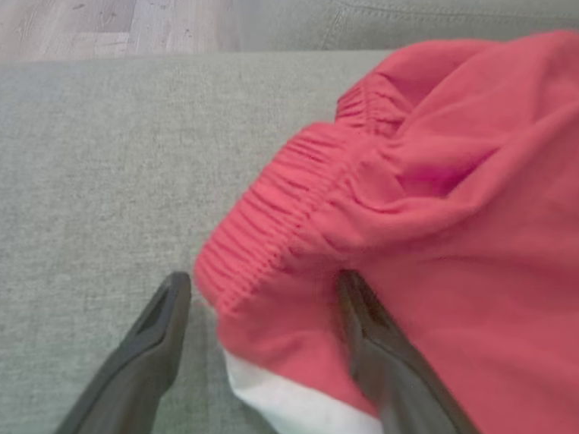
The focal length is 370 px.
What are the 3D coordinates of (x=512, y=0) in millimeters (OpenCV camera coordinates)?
(217, -211, 387)

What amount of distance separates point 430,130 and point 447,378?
2.62 inches

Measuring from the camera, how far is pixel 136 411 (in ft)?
0.204

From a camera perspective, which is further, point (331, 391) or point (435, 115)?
point (435, 115)

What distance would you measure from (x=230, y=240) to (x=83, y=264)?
50mm

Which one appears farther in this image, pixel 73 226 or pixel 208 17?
pixel 208 17

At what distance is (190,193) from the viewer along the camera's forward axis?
0.132 metres

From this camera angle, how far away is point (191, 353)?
9.5 cm

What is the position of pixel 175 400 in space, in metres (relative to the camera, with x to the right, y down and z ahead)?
(-0.028, 0.046, 0.087)

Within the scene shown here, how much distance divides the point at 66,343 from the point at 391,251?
0.293ft

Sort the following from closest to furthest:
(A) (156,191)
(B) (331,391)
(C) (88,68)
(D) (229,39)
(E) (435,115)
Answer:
1. (B) (331,391)
2. (E) (435,115)
3. (A) (156,191)
4. (C) (88,68)
5. (D) (229,39)

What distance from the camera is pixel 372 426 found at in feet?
0.265

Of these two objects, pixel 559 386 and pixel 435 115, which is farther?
pixel 435 115

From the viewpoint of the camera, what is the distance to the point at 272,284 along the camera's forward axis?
0.296 feet

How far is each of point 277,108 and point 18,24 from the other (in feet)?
3.540

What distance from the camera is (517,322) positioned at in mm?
98

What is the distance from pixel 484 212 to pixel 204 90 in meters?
0.139

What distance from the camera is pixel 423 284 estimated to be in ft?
0.326

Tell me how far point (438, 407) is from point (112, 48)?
1.000m

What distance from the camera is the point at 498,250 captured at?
9.5 cm

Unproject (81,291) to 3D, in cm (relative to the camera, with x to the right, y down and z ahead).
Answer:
(-6.1, 2.2, 10.3)

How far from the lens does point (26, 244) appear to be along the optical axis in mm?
112

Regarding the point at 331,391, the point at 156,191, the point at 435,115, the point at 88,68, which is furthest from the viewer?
the point at 88,68
